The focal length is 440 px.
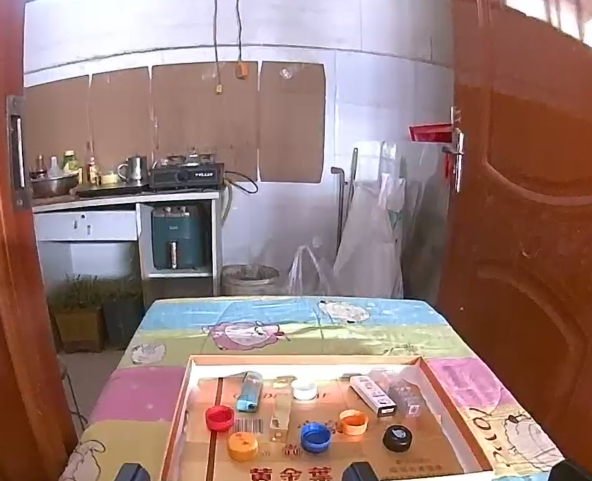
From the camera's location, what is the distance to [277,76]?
86.79 inches

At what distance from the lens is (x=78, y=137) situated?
2135 millimetres

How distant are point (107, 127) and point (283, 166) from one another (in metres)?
0.968

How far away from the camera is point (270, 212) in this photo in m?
2.284

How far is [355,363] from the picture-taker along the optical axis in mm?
532

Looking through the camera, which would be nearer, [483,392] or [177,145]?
[483,392]

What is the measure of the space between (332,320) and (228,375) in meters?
0.255

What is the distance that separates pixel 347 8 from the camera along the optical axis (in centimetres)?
216.2

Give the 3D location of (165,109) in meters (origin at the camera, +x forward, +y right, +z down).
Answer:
(2.172, -0.658, -0.726)

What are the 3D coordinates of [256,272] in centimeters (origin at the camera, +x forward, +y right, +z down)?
(220.7, -20.1, 16.4)

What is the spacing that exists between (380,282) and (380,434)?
127.4cm

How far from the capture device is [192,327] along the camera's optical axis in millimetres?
677

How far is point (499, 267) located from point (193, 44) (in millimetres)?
1882

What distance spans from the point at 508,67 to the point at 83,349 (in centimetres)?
203.1

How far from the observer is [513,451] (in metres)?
0.395

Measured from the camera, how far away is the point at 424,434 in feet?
1.374

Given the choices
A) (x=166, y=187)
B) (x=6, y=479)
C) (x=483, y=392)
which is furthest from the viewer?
(x=166, y=187)

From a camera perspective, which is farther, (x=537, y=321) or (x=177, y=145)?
(x=177, y=145)

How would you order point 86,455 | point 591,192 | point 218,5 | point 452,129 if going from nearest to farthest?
point 86,455 < point 591,192 < point 452,129 < point 218,5

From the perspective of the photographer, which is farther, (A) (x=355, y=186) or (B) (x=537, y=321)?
(A) (x=355, y=186)

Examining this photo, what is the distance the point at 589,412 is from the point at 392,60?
6.818 feet

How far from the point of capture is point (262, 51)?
85.35 inches

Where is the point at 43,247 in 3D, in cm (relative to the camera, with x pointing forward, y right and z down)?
(179.2, -116.1, -2.8)
